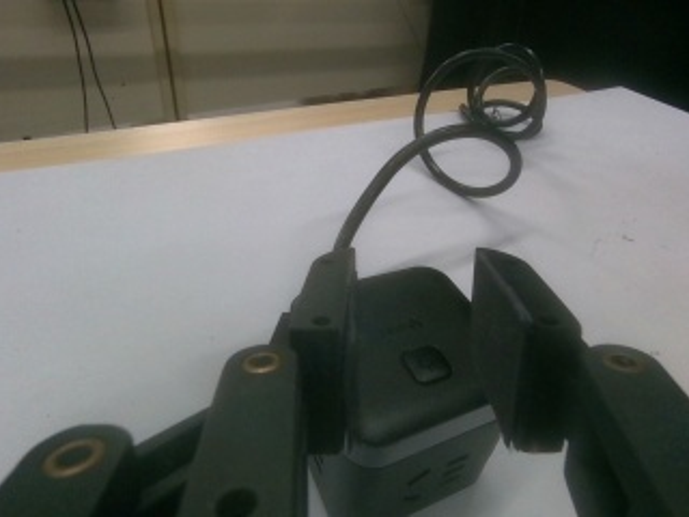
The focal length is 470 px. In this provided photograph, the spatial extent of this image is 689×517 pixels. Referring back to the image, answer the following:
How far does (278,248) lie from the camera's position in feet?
0.874

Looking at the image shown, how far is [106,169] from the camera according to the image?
1.041 feet

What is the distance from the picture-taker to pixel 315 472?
15.5cm

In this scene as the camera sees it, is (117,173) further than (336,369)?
Yes

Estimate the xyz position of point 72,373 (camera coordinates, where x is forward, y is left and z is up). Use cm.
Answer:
(19.4, 10.9, -4.6)

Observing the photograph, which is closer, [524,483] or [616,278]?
[524,483]

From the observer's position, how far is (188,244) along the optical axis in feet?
0.861

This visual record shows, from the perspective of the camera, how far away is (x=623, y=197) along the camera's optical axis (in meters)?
0.348

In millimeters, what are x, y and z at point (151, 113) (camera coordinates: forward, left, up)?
(1366, 549, 416)

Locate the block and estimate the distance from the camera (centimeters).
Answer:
[403,356], 13.6 centimeters

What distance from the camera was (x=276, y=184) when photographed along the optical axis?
320 mm

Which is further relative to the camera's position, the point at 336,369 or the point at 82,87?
the point at 82,87

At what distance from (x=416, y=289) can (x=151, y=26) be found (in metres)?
1.366

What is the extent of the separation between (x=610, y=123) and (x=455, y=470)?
0.452 metres

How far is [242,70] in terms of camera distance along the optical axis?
4.745ft

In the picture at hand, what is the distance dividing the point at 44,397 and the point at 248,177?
7.23 inches

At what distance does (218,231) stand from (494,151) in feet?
0.801

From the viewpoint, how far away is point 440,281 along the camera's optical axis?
16.4 centimetres
